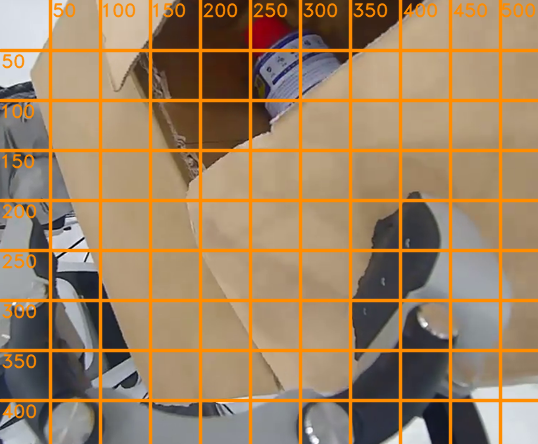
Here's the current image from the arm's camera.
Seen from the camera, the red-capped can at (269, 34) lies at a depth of 270 mm.
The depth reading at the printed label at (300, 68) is 246 mm.
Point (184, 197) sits 201 mm from the camera.
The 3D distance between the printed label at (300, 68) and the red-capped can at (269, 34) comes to 53 mm.
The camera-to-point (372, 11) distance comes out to 261 mm.
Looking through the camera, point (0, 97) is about 820 mm away.
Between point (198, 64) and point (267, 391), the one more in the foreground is point (267, 391).
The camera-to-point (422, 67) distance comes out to 118 mm.
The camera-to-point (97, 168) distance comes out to 240 mm.
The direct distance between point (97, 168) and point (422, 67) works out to 219 mm.
